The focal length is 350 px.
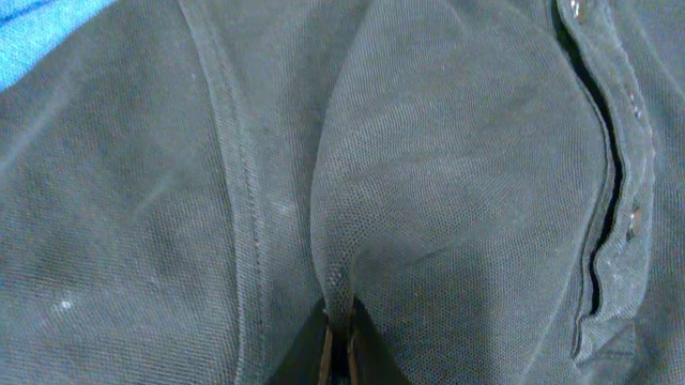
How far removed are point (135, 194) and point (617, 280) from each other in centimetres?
17.7

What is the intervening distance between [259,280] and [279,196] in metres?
0.028

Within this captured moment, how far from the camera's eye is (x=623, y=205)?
5.45 inches

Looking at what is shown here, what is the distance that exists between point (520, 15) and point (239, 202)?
0.147 m

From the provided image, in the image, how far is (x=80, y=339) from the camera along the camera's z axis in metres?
0.097

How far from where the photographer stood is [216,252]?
4.26 inches

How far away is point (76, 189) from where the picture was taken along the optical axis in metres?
0.111

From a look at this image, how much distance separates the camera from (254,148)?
0.121 m

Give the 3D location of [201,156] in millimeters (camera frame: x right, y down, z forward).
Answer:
(-48, -13, 119)

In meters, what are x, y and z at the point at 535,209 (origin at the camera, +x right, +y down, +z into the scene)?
(0.071, 0.006, 0.126)

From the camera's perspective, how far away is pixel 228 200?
11.4cm

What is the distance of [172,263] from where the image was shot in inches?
4.16

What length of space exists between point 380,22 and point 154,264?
120 millimetres

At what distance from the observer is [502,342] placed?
0.368 feet

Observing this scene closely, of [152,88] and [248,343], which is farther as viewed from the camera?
[152,88]

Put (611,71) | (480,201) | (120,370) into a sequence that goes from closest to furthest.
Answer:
1. (120,370)
2. (480,201)
3. (611,71)

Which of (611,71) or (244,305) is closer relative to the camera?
(244,305)
